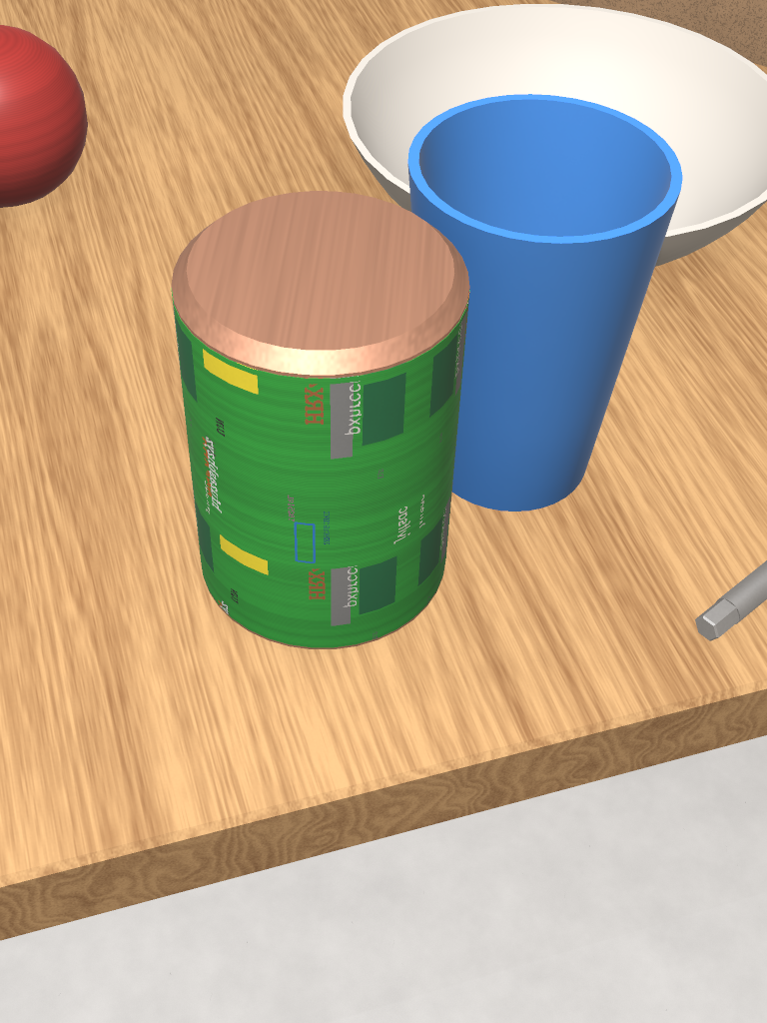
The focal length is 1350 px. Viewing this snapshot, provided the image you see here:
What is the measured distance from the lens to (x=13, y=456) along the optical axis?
1.443 ft

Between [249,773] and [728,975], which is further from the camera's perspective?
[728,975]

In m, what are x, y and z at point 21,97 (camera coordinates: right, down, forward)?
(-0.133, -0.152, 0.494)

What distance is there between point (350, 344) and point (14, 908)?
0.168m

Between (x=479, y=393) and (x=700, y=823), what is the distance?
0.943 metres

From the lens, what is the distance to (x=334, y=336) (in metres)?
0.313

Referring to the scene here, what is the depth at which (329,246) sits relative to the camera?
13.28 inches

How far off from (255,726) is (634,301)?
15.7cm

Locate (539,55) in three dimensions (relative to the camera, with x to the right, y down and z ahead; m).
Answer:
(0.067, -0.195, 0.575)

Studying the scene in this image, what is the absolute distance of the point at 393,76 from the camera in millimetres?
547

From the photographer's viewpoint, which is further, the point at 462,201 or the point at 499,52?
the point at 499,52

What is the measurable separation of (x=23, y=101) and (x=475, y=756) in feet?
0.977

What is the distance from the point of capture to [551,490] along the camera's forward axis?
0.424 metres

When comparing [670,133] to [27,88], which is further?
[670,133]

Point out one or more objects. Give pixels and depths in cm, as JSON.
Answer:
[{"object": "can", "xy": [322, 412], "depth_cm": 31.7}]

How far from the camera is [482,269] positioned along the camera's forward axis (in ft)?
1.161

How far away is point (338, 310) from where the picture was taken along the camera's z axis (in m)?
0.320

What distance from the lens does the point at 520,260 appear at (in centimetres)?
34.7
